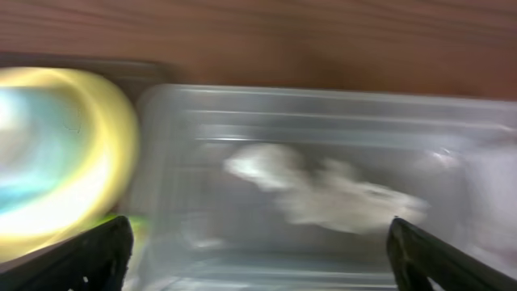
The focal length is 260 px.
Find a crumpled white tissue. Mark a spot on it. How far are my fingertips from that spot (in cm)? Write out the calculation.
Where the fingertips would meet: at (255, 240), depth ≈ 9.5 cm
Crumpled white tissue: at (323, 187), depth ≈ 27.6 cm
Ahead = object depth - fingertip depth = 27.6 - 9.5 = 18.1 cm
Right of the fingertips ≈ 7.1 cm
Down from the fingertips ≈ 1.1 cm
Total distance = √(ahead² + right² + down²) = √(18.1² + 7.1² + 1.1²) = 19.5 cm
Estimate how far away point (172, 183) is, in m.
0.276
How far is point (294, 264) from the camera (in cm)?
25.5
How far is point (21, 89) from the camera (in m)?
0.220
